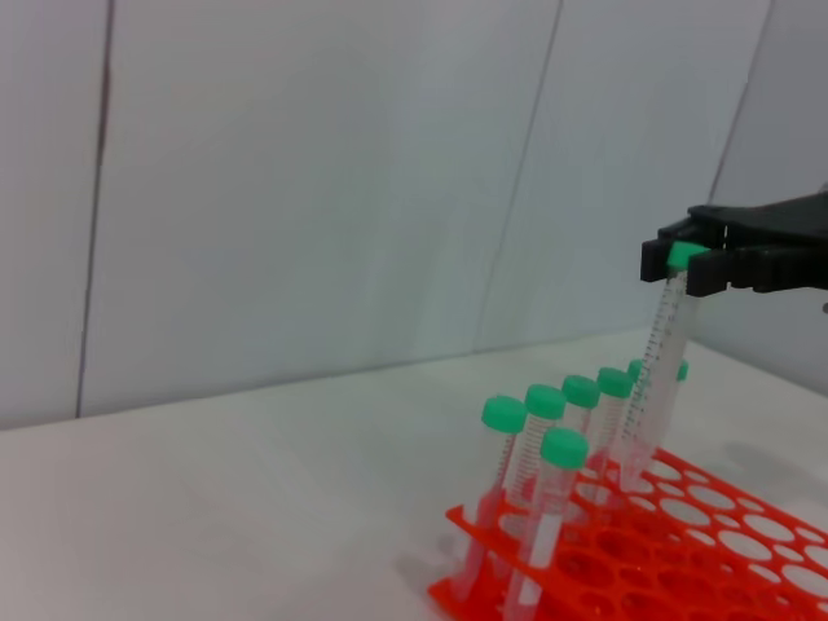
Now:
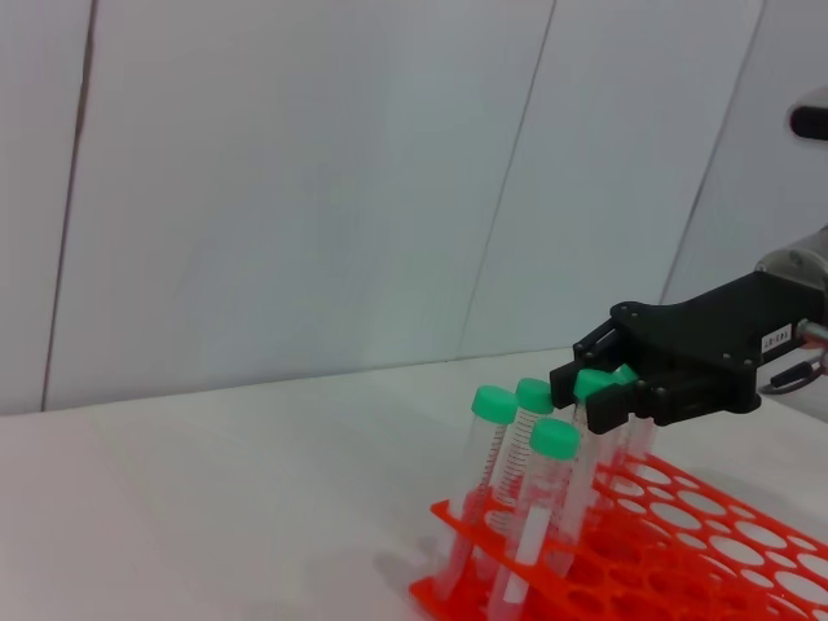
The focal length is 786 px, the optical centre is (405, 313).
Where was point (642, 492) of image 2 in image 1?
[651, 488]
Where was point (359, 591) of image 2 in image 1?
[379, 593]
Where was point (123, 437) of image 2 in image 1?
[149, 447]
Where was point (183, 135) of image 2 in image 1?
[195, 151]
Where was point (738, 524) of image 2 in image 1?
[746, 518]
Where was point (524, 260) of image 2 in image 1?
[534, 253]
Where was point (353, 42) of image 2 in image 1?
[359, 50]
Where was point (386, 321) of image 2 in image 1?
[399, 320]
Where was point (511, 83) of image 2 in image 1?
[517, 80]
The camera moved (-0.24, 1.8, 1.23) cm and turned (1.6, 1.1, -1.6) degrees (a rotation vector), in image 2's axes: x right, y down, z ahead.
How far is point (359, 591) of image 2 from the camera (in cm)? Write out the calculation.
In image 1: (379, 593)
Lens distortion: small
Without the rotation = (379, 593) rotated by (-1.6, -1.1, 1.6) degrees = (355, 617)
Disparity in y = 617 - 591 = 26 px
Pixels from centre = 617 - 313 = 304 px
Depth = (focal length * move down - pixels from centre * move ahead) / disparity = (786 * 1.8 - 304 * 1.23) / 26 = (1414.8 - 373.92) / 26 = 1040.88 / 26 = 40.0 cm
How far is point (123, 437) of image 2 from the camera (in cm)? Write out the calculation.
In image 1: (149, 447)
Lens distortion: small
Without the rotation = (149, 447) rotated by (-1.6, -1.1, 1.6) degrees = (127, 463)
Disparity in y = 463 - 437 = 26 px
Pixels from centre = 463 - 313 = 150 px
Depth = (focal length * move down - pixels from centre * move ahead) / disparity = (786 * 1.8 - 150 * 1.23) / 26 = (1414.8 - 184.5) / 26 = 1230.3 / 26 = 47.3 cm
